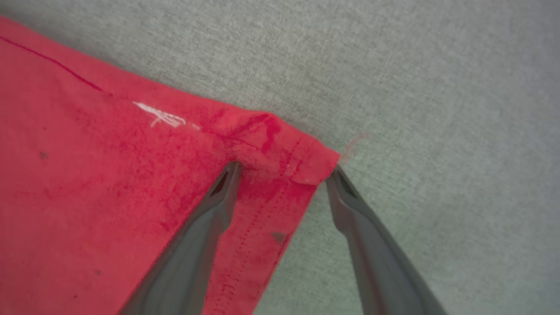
<question>Would you say the spot at pixel (369, 196) lies more than 7.7cm from where the camera is? (yes/no)</question>
<answer>yes</answer>
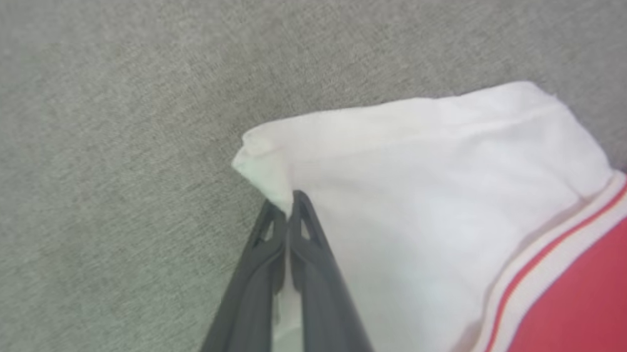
<question>Would you say the spot at pixel (336, 134) lies more than 6cm from where the camera is? (yes/no)</question>
<answer>yes</answer>
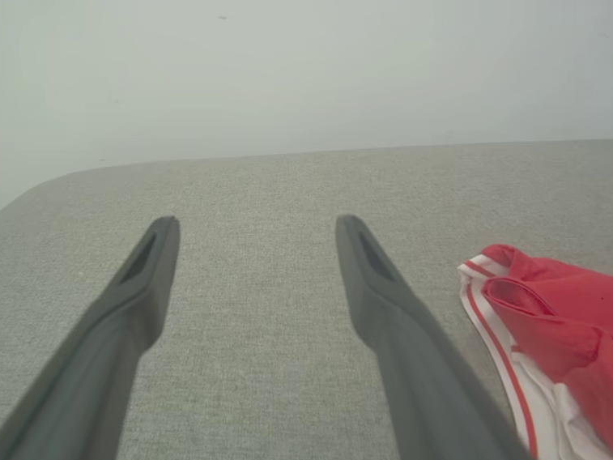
<question>Would you say the spot at pixel (68, 17) lies more than 20cm from where the camera is? (yes/no)</question>
<answer>yes</answer>
